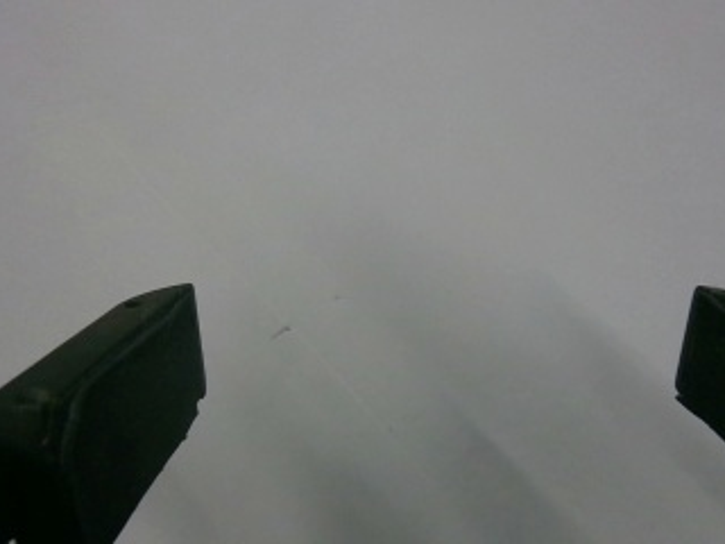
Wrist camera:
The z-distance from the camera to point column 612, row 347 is 14.6 cm.
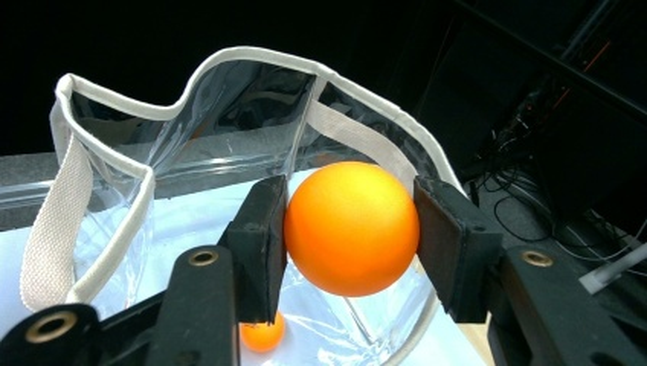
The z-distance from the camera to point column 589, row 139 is 136.8 cm.
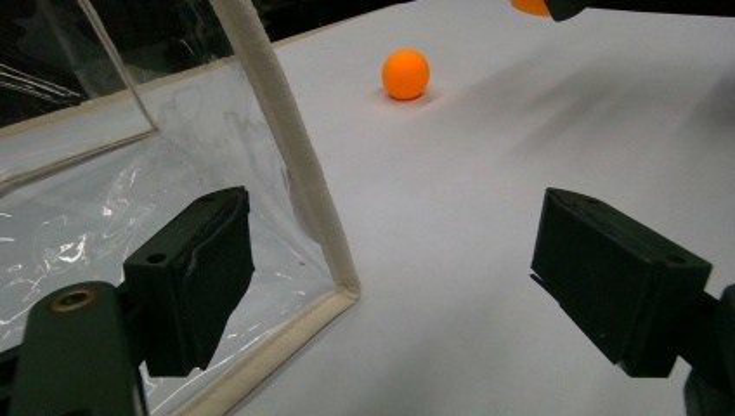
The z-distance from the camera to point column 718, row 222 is 18.8 cm.
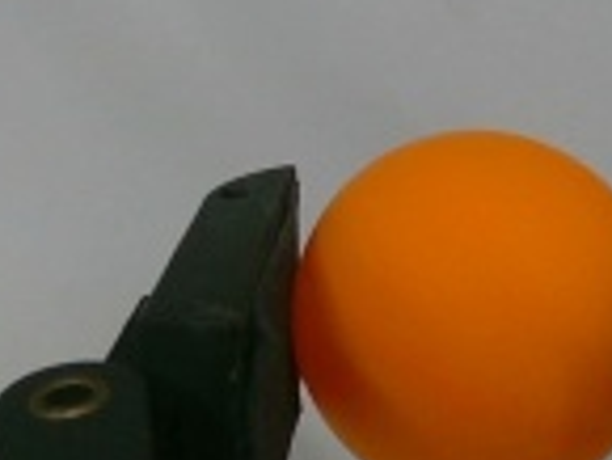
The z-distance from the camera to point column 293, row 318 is 8.9 cm.
